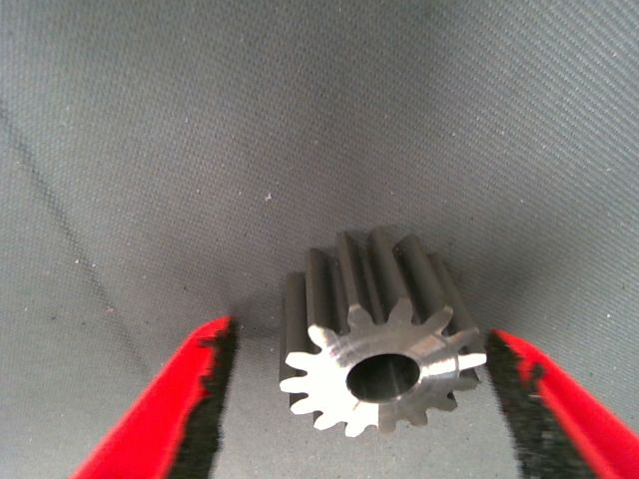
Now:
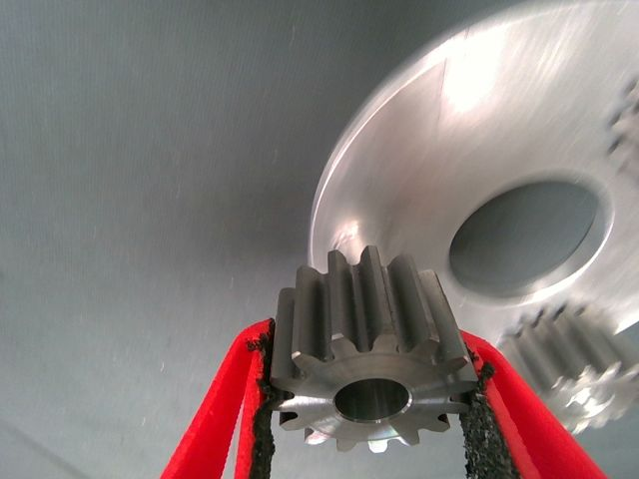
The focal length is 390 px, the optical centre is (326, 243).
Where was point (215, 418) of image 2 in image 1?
on the gripper
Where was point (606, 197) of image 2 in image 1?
out of view
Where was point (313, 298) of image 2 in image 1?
on the gripper
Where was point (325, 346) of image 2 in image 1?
on the gripper
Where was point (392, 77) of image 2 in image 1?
out of view
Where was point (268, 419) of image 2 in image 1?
on the gripper
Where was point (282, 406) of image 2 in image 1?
on the gripper
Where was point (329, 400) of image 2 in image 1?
on the gripper
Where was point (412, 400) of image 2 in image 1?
on the gripper
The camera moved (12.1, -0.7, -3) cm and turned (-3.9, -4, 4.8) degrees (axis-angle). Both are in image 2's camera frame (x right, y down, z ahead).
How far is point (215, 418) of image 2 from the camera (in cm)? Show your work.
Match in image 1: it moves with the camera, so can't triangulate
Depth by eye: about 6.7 cm
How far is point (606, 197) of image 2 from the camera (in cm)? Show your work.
Match in image 1: out of view, so can't triangulate
Depth by eye: about 11.9 cm
